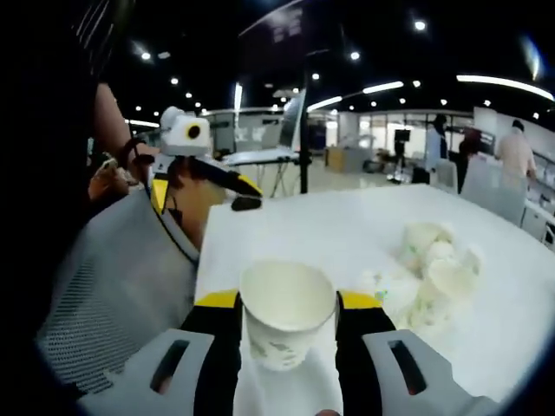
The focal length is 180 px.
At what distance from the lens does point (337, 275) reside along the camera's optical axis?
0.924ft

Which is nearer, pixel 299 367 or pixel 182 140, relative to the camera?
pixel 299 367

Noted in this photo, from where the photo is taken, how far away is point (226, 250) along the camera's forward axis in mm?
354

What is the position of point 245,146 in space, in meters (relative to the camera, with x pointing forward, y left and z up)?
(5.472, 1.284, 2.051)

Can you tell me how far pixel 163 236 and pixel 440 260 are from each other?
41.7cm

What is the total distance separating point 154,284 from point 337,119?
6043 mm

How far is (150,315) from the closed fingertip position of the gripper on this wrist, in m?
0.196

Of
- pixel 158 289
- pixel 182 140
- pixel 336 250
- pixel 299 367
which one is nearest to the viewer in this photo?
pixel 299 367

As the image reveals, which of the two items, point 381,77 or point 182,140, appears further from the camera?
point 381,77

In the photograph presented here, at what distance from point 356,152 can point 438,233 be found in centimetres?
505.5

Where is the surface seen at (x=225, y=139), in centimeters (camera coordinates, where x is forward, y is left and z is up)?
(541.6, 196.0, 232.5)

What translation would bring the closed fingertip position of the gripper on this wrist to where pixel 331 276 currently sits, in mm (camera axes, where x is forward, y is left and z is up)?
(153, -62, -50)

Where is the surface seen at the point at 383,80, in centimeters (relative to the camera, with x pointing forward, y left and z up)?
(324.2, -241.1, 325.4)

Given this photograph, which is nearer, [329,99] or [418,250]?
[418,250]

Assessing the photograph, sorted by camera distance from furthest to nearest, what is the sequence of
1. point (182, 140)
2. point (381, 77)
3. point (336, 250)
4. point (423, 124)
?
point (423, 124)
point (381, 77)
point (336, 250)
point (182, 140)

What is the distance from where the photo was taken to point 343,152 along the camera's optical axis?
15.212 ft

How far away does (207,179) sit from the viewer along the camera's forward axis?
30.6 cm

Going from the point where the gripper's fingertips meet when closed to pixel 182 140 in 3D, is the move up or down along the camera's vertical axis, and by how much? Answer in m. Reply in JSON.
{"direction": "up", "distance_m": 0.162}

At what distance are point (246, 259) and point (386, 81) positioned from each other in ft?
16.544

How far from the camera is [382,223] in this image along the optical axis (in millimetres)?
453

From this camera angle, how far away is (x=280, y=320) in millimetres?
86

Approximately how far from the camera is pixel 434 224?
0.827ft

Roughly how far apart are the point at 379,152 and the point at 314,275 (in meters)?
5.658

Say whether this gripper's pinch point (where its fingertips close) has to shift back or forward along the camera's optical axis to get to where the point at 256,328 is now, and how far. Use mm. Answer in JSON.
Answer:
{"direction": "back", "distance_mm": 37}

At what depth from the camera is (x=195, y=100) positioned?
4.520 metres

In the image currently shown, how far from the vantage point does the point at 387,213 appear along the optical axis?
1.693ft

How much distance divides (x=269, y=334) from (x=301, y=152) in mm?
769
